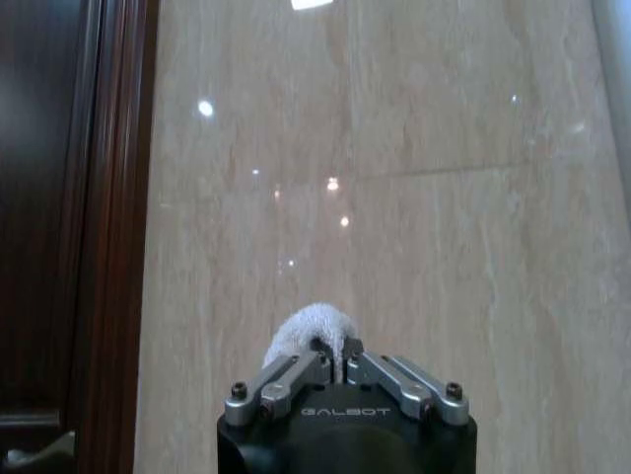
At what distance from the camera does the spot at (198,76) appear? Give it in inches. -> Roughly 15.2 inches.
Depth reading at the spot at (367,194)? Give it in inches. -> Estimated at 12.6 inches.
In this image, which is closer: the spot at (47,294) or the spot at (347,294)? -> The spot at (347,294), I think.
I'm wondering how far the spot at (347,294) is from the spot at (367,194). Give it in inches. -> Approximately 3.1 inches.
